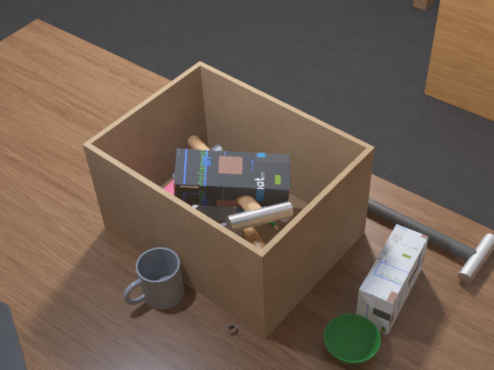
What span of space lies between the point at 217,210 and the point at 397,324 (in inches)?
15.09

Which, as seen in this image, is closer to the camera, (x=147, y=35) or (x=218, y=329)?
(x=218, y=329)

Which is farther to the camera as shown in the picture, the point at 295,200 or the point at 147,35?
the point at 147,35

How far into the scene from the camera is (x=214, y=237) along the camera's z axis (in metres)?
1.152

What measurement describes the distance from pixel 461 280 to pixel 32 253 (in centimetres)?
79.2

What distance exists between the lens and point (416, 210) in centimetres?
143.6

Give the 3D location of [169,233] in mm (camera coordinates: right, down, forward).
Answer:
(-132, 83, 1256)

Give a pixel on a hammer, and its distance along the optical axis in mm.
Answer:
[441,240], 1352 mm

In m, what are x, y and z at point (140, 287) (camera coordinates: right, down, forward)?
(-0.184, 0.177, 1.281)

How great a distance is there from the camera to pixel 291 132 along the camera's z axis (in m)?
1.357

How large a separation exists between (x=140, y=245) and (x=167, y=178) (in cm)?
19.1

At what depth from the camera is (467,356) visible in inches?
47.60

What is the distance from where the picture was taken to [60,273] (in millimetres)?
1361

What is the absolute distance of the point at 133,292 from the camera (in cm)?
132.4

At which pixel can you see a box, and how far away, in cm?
[231,177], 124.0 cm

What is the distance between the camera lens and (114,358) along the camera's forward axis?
123.1 cm

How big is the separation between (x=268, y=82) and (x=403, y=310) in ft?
6.743

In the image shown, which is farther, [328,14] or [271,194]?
[328,14]

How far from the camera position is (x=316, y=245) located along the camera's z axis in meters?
1.240
